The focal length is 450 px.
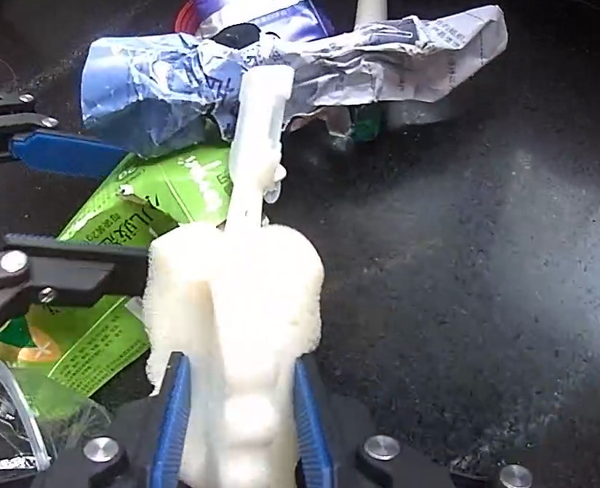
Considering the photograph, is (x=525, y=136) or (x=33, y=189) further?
(x=33, y=189)

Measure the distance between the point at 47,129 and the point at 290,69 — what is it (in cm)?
10.5

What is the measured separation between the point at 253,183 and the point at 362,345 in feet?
0.203

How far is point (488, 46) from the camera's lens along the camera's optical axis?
13.2 cm

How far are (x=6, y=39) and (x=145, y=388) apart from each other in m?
0.379

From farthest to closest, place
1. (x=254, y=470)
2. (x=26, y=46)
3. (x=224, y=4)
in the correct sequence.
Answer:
(x=26, y=46)
(x=224, y=4)
(x=254, y=470)

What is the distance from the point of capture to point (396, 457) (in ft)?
0.249

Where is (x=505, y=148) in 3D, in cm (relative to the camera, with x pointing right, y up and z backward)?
(7.4, 3.4, -14.5)

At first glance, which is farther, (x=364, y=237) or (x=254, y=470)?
(x=364, y=237)

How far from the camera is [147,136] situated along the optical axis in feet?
0.393

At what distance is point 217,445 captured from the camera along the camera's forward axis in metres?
0.099

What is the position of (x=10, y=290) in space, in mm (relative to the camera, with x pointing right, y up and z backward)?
(-73, -12, -96)

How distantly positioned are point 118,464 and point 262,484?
4.3 centimetres

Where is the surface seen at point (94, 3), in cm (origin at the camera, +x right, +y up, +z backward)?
(-15.3, 19.0, -28.3)

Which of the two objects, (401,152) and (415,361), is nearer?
(415,361)

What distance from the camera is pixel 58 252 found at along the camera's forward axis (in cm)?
11.1

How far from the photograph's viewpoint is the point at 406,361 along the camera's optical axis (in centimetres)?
13.2

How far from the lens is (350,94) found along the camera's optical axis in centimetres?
13.3

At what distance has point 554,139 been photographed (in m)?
0.140

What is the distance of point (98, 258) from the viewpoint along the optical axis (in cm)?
11.8

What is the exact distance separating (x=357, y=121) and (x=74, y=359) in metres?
0.134

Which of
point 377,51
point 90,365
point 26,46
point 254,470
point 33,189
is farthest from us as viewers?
point 26,46
